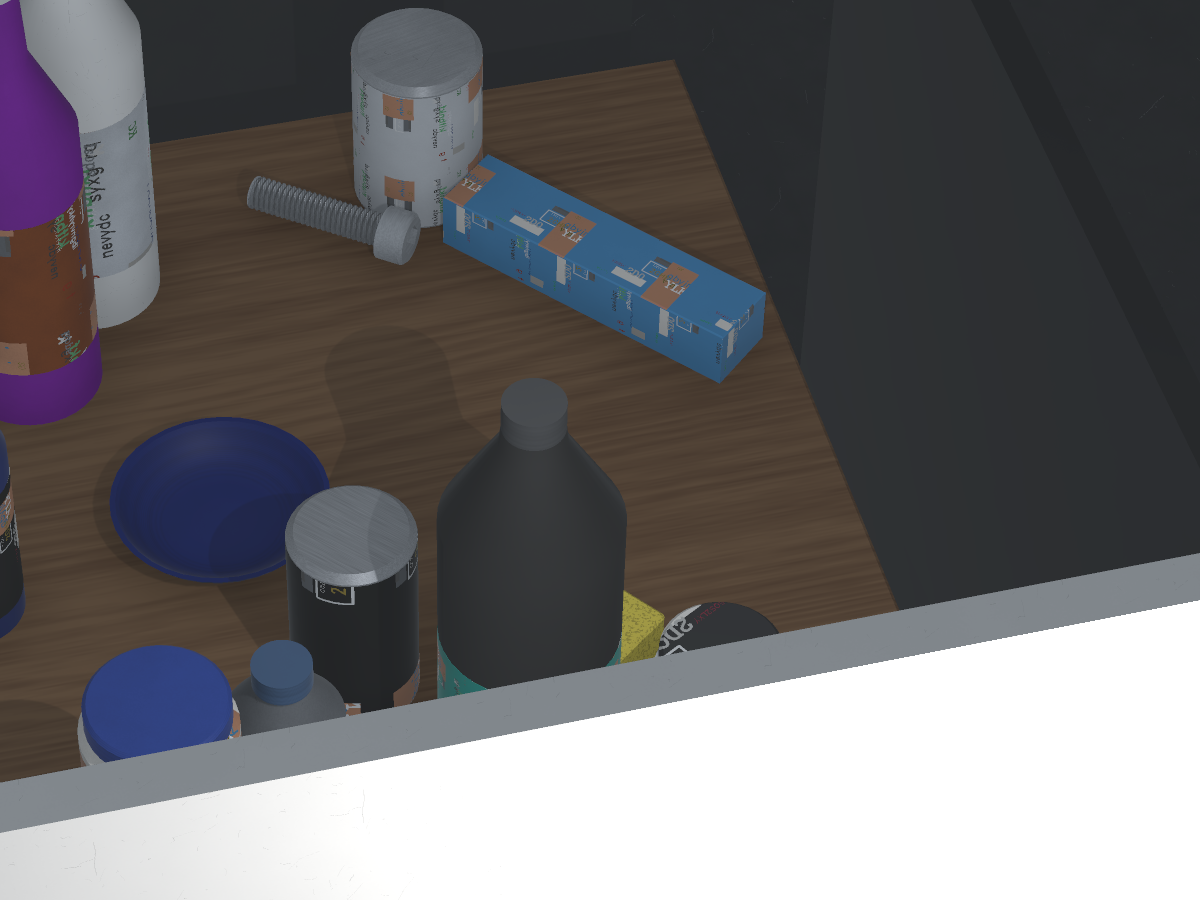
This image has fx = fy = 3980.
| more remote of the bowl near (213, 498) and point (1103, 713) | The bowl near (213, 498). |
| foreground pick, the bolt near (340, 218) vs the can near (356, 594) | The can. |
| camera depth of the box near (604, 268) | 7.3 ft. |
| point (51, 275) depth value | 6.9 ft. |
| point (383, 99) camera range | 7.3 ft. |
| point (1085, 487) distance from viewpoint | 6.9 ft. |
